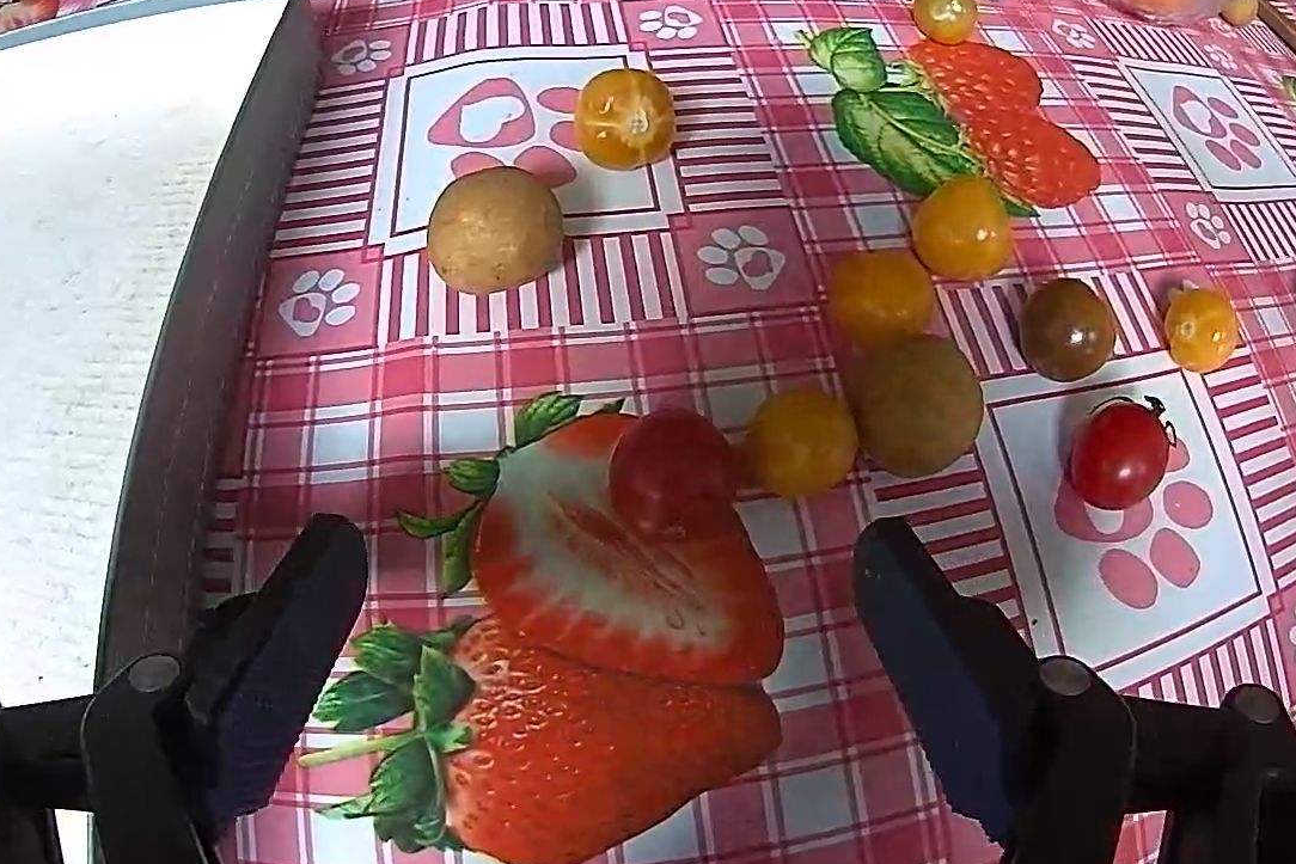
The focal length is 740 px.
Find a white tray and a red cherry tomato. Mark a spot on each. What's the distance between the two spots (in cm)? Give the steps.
White tray: pixel (205, 287), depth ≈ 12.5 cm
Red cherry tomato: pixel (671, 472), depth ≈ 12.3 cm
Offset in the image plane ≈ 9.3 cm
Depth offset = 12.5 − 12.3 = 0.2 cm
Straight-line distance = √(offset in the image plane² + depth offset²) = √(9.3² + 0.2²) = 9.3 cm
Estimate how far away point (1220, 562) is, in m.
0.118
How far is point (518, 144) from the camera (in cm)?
18.4
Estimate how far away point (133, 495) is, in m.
0.099
